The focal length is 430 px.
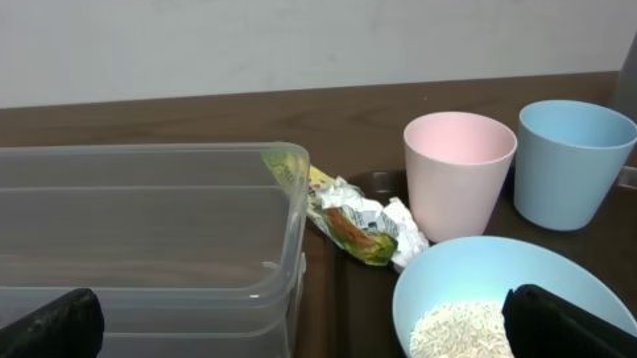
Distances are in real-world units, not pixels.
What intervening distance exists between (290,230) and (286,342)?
62 mm

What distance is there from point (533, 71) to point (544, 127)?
1.019 ft

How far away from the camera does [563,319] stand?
79 millimetres

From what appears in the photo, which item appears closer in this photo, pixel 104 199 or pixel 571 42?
pixel 104 199

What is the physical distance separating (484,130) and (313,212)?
0.464 ft

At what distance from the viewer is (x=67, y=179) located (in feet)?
1.021

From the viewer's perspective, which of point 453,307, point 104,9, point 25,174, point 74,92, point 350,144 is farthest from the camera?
point 74,92

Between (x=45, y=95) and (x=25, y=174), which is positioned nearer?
(x=25, y=174)

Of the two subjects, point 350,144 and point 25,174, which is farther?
point 350,144

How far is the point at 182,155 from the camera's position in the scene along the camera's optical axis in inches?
11.56

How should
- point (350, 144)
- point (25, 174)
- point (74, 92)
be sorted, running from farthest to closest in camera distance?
point (74, 92) → point (350, 144) → point (25, 174)

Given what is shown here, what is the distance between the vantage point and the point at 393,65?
0.591 metres

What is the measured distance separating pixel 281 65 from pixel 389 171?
26.4 centimetres

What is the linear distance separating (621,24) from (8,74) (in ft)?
2.783

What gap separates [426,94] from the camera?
0.567m

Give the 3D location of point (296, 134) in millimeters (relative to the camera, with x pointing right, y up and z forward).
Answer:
(-27, 51, 493)

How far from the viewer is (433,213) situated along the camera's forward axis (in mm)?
312

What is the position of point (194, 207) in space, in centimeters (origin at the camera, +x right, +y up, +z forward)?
(-9.3, -2.1, 31.8)

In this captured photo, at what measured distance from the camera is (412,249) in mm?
292

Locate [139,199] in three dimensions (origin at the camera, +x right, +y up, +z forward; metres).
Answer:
(-0.135, -0.015, 0.318)

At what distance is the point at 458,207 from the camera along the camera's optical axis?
300 mm

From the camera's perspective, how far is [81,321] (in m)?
0.087

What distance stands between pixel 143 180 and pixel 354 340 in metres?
0.183
